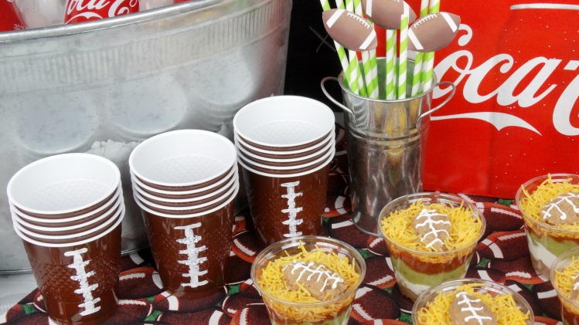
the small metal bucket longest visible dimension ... 6.4 inches.
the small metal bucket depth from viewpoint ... 40.5 inches.
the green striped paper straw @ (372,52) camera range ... 39.5 inches.
